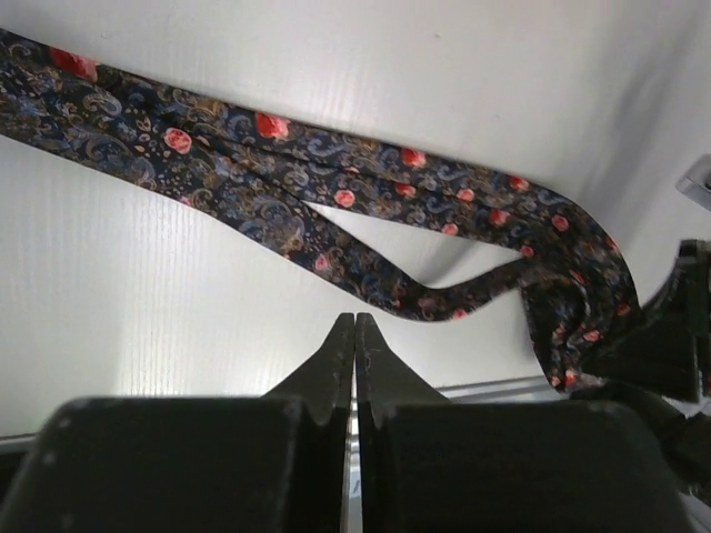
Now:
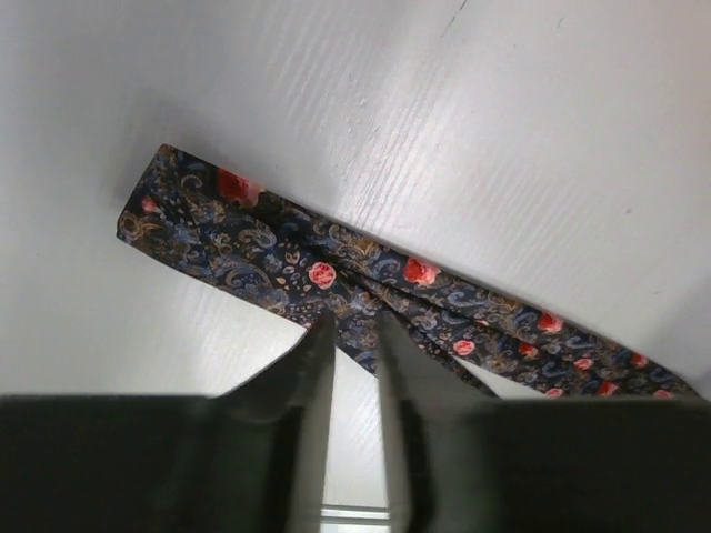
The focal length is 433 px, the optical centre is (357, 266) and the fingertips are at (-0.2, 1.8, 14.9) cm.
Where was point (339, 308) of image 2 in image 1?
[207, 176]
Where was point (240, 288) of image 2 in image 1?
[103, 160]
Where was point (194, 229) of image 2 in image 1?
[38, 100]
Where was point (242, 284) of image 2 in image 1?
[104, 156]
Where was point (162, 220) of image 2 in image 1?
[4, 94]
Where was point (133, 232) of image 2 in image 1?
out of view
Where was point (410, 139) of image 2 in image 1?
out of view
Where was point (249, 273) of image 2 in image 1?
[106, 143]
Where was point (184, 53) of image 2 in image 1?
out of view
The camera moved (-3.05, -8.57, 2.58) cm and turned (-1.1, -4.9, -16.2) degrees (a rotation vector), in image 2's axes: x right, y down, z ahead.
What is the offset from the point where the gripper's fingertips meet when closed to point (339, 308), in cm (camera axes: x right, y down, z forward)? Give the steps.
In image 1: (207, 176)
Lens distortion: small
Without the rotation = (207, 176) rotated by (1.1, 4.9, 16.2) degrees = (278, 137)
Disparity in y = 137 - 308 = -171 px
Pixels from centre = 137 - 266 = -129 px
Depth = (focal length * move down - pixels from centre * move ahead) / disparity = (433 * (-8.57) - (-129) * 2.58) / (-171) = (-3710.81 - (-332.82)) / (-171) = -3377.99 / (-171) = 19.8 cm
Right of the camera = (x - centre x) * depth / focal length = (339 - 357) * 19.8 / 433 = -0.8 cm
Down from the camera = (y - centre y) * depth / focal length = (308 - 266) * 19.8 / 433 = 1.9 cm
From the fingertips = (right, down, depth) - fingertips = (-0.8, 1.9, 19.8) - (-0.2, 1.8, 14.9) = (-0.6, 0.1, 4.9) cm
Between the fingers? no
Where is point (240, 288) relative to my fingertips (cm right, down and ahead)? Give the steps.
In image 1: (103, 160)
Lens distortion: small
Without the rotation = (103, 160) rotated by (1.1, 4.9, 16.2) degrees = (187, 96)
Disparity in y = 96 - 288 = -192 px
Pixels from centre = 96 - 266 = -170 px
Depth = (focal length * move down - pixels from centre * move ahead) / disparity = (433 * (-8.57) - (-170) * 2.58) / (-192) = (-3710.81 - (-438.6)) / (-192) = -3272.21 / (-192) = 17.0 cm
Right of the camera = (x - centre x) * depth / focal length = (240 - 357) * 17.0 / 433 = -4.6 cm
Down from the camera = (y - centre y) * depth / focal length = (288 - 266) * 17.0 / 433 = 0.9 cm
From the fingertips = (right, down, depth) - fingertips = (-4.6, 0.9, 17.0) - (-0.2, 1.8, 14.9) = (-4.4, -0.9, 2.1) cm
Between the fingers? no
